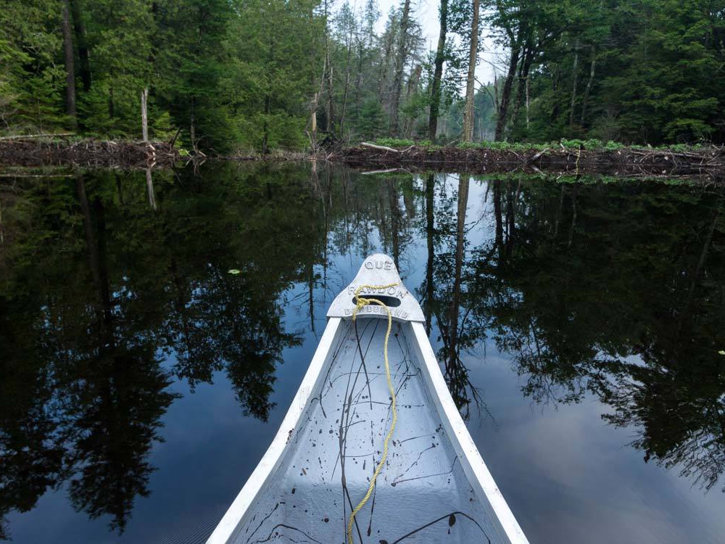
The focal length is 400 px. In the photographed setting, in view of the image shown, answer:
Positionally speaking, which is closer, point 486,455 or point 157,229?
point 486,455

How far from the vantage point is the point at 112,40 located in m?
19.6

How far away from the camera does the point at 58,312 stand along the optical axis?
3.74 metres

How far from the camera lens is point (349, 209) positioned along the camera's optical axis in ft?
31.8

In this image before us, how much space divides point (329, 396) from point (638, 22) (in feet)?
110

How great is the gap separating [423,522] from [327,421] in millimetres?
694

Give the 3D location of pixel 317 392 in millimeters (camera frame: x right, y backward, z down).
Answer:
(-247, -2209, 667)

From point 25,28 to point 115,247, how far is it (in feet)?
66.4

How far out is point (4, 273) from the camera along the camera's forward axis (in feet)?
15.4

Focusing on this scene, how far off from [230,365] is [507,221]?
22.6 feet

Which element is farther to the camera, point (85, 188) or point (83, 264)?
point (85, 188)

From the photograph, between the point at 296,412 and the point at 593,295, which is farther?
the point at 593,295

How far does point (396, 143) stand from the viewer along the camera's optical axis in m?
22.9

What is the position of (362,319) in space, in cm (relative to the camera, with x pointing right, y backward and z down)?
(0, -313, 37)

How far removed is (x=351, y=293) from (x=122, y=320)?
86.0 inches

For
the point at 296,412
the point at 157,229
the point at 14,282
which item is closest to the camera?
the point at 296,412

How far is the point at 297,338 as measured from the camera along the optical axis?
12.2ft

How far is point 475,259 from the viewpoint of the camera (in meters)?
6.15

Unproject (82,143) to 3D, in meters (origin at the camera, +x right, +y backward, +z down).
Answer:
(-13.01, -18.33, -5.94)

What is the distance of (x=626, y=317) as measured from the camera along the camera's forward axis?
13.7 feet

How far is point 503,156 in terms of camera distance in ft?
71.6

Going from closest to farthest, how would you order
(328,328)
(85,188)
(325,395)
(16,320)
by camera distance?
(325,395) → (328,328) → (16,320) → (85,188)

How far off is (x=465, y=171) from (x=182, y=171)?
44.3ft
